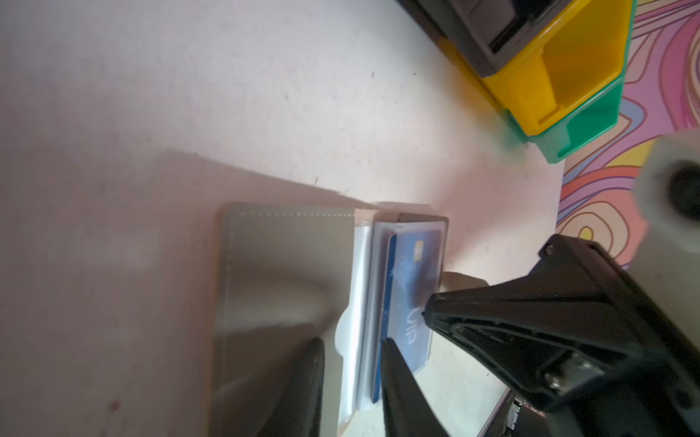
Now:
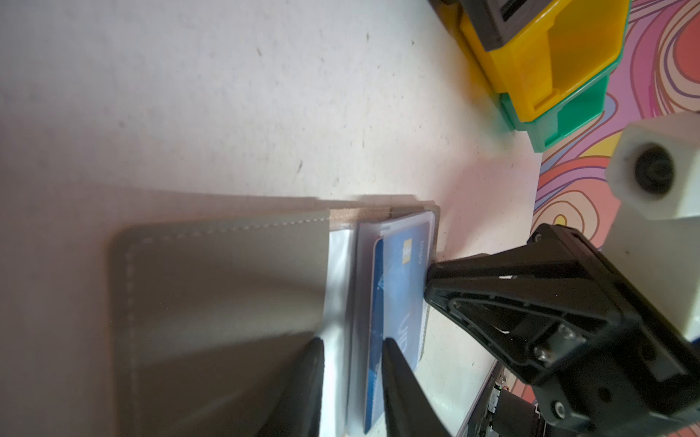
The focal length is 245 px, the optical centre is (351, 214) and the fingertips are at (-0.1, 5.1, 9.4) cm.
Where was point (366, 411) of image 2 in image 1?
[373, 393]
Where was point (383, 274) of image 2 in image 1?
[395, 264]
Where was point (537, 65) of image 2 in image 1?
[534, 85]
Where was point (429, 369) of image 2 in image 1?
[437, 371]
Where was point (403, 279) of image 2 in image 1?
[413, 273]
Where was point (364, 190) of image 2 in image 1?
[373, 198]
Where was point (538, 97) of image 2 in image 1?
[541, 113]
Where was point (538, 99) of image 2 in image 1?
[542, 114]
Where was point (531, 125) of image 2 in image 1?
[538, 138]
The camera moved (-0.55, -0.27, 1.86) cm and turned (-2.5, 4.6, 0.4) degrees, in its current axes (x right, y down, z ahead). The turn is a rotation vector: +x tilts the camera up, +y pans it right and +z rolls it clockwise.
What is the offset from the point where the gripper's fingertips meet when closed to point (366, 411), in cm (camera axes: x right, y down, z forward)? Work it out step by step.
Same point in image 1: (373, 393)
Lens distortion: small
With the camera's turn undone = (373, 393) rotated by (2.5, -4.6, -0.4) degrees = (354, 376)
Disparity in y = 376 − 411 = -35 px
Pixels from centre = 376 − 214 = 162 px
Depth = (focal length × move down − pixels from centre × move ahead) / disparity = (245 × (-0.27) − 162 × 1.86) / (-35) = (-66.15 − 301.32) / (-35) = -367.47 / (-35) = 10.5 cm
Right of the camera ≈ 0.6 cm
Down from the camera ≈ 7.9 cm
From the fingertips = (right, down, depth) − fingertips = (0.6, 7.9, 10.5) − (-0.1, 5.1, 9.4) = (0.7, 2.8, 1.1) cm
Would closing now pinch that exact spot? no
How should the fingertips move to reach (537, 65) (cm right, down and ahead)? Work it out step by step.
Same point in image 1: (534, 85)
Lens distortion: small
With the camera's turn undone = (534, 85) rotated by (2.5, -4.6, -0.4) degrees = (508, 77)
Disparity in x = 508 − 537 = -29 px
Pixels from centre = 508 − 351 = 157 px
Depth = (focal length × move right − pixels from centre × move ahead) / disparity = (245 × (-0.55) − 157 × 1.86) / (-29) = (-134.75 − 292.02) / (-29) = -426.77 / (-29) = 14.7 cm
Right of the camera ≈ 11.1 cm
Down from the camera ≈ -8.4 cm
From the fingertips = (right, down, depth) − fingertips = (11.1, -8.4, 14.7) − (-0.1, 5.1, 9.4) = (11.2, -13.5, 5.3) cm
Would closing now pinch that exact spot? no
